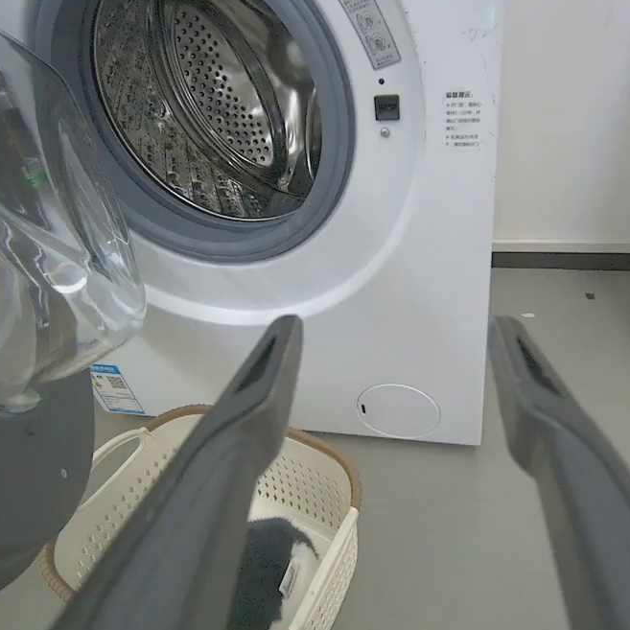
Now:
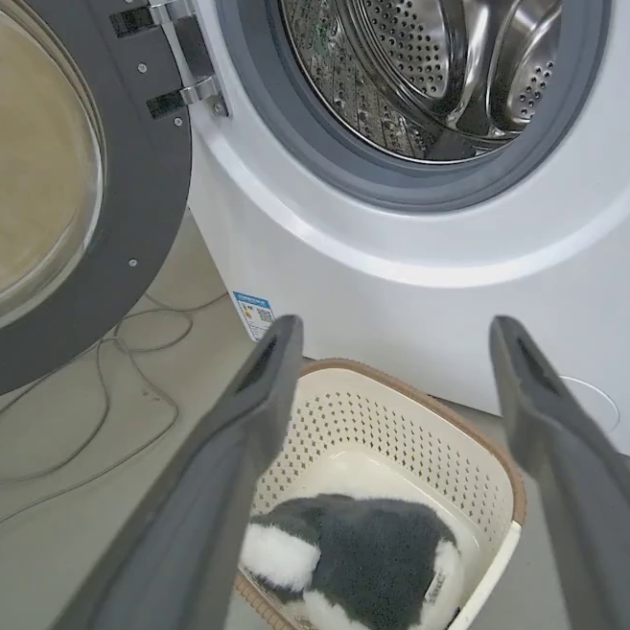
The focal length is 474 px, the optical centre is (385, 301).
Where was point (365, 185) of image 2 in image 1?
[195, 243]
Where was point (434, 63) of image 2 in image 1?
[260, 137]
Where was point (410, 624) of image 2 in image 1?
[272, 621]
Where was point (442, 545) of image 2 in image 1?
[296, 547]
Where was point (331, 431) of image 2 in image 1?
hidden
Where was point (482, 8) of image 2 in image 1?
[291, 91]
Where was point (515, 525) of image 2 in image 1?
[352, 510]
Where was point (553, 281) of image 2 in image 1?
[361, 304]
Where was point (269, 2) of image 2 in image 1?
[88, 94]
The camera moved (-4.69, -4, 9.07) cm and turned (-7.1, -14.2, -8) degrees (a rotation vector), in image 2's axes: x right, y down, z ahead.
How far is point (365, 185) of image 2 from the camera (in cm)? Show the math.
Match in image 1: (195, 243)
Lens distortion: small
With the camera's turn undone = (195, 243) rotated by (7.1, 14.2, 8) degrees = (331, 170)
Disparity in x = 331 - 365 = -34 px
Pixels from centre = 331 - 385 = -54 px
Depth = (focal length * move right - pixels from centre * move ahead) / disparity = (474 * (-4.69) - (-54) * 9.07) / (-34) = (-2223.06 - (-489.78)) / (-34) = -1733.28 / (-34) = 51.0 cm
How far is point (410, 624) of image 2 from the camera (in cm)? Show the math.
Match in image 1: (272, 621)
Lens distortion: small
With the camera's turn undone = (272, 621) rotated by (7.1, 14.2, 8) degrees = (360, 524)
Disparity in y = 524 - 624 = -100 px
Pixels from centre = 524 - 301 = 223 px
Depth = (focal length * move down - pixels from centre * move ahead) / disparity = (474 * (-4) - 223 * 9.07) / (-100) = (-1896 - 2022.61) / (-100) = -3918.61 / (-100) = 39.2 cm
